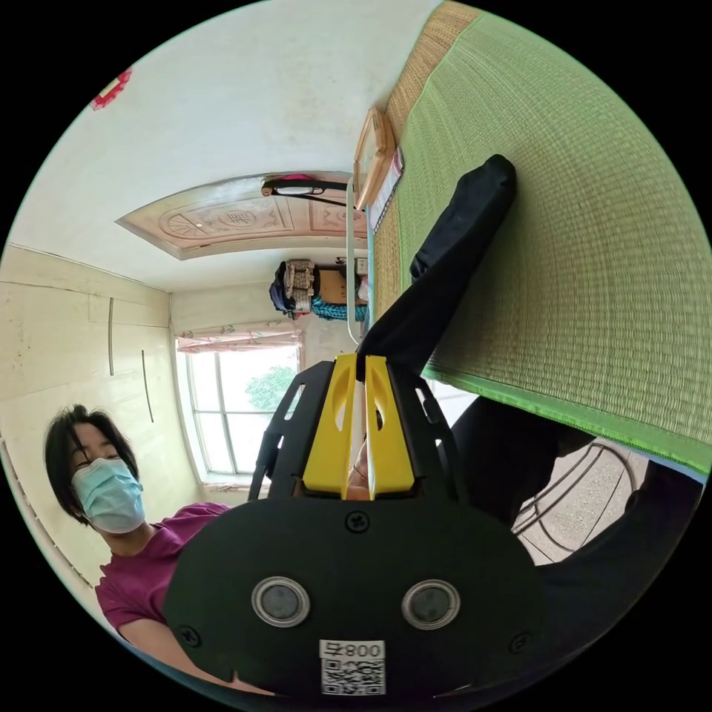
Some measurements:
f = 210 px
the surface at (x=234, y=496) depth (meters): 3.41
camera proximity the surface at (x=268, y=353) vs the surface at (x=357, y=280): surface at (x=357, y=280)
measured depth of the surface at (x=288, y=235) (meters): 1.92
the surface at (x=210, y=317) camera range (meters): 2.96
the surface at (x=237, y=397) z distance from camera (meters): 3.49
